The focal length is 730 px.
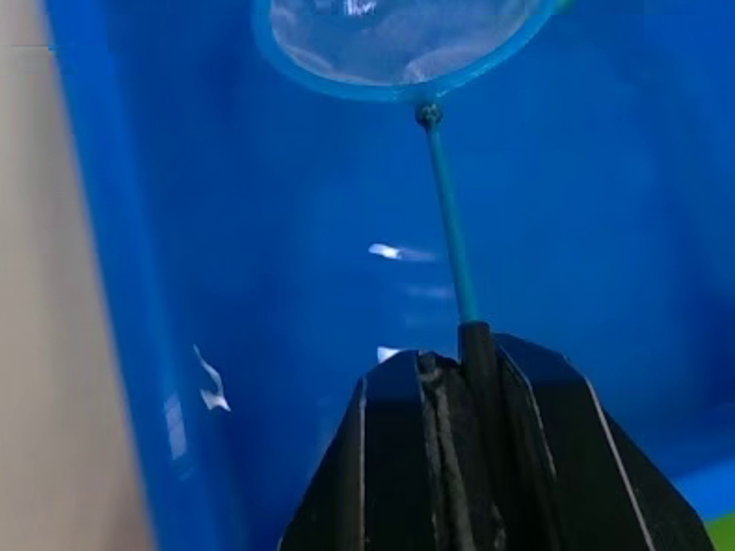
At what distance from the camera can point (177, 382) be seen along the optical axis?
133 millimetres

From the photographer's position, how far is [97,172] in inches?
5.67

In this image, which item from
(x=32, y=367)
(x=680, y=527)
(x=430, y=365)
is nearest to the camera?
(x=680, y=527)

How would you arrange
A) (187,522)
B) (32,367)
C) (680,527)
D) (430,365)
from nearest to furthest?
(680,527) < (430,365) < (187,522) < (32,367)

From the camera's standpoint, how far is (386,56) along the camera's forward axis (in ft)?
0.579

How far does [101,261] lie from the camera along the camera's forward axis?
13.8cm

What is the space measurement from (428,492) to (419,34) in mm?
139

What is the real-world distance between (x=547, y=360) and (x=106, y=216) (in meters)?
0.095

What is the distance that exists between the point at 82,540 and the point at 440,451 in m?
0.137

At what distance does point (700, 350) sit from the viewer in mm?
203

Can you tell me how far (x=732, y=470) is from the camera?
0.143 m

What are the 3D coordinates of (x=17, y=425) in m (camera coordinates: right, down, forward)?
(-0.084, 0.036, 0.177)

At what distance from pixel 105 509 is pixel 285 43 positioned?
0.391 ft

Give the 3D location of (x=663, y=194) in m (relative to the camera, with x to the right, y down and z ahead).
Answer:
(0.088, -0.024, 0.214)

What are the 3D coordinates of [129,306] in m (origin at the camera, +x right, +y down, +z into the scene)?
(-0.043, 0.006, 0.136)

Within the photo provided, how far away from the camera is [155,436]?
0.422ft

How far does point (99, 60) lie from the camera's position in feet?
0.506

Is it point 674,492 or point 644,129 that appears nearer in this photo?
point 674,492

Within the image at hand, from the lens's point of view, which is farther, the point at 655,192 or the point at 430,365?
the point at 655,192

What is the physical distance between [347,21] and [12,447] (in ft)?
0.426

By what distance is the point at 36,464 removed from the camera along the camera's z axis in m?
0.175

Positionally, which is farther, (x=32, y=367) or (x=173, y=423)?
(x=32, y=367)

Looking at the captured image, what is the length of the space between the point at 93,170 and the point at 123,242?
0.053 feet
